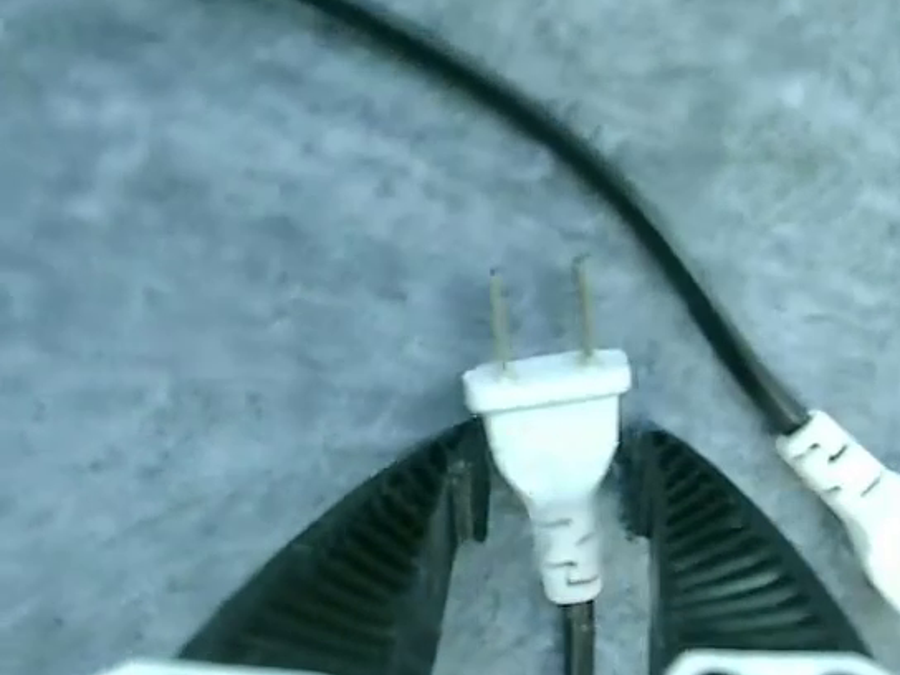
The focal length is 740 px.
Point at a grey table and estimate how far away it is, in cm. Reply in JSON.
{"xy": [199, 244], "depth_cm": 10.2}
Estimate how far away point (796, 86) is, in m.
0.10
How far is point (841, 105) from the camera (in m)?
0.10
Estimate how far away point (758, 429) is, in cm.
11.0
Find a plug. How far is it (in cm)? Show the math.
Position in the image: (546, 434)
Edge pixels: (493, 459), (619, 407)
Apparent size = √((619 - 493)² + (459 - 407)²) = 136 px
Real size ≈ 1.8 cm
Depth = focal length × real size / apparent size = 740 × 1.8 / 136 = 9.8 cm
